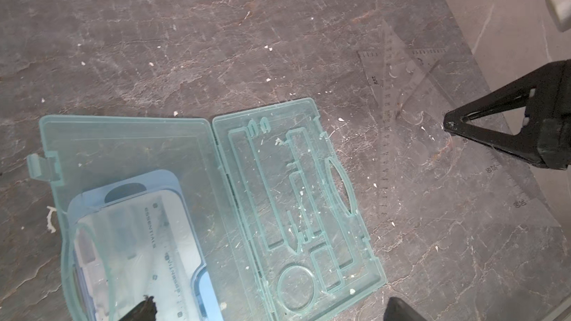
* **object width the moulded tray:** 157 mm.
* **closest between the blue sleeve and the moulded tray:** The blue sleeve.
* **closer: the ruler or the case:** The case.
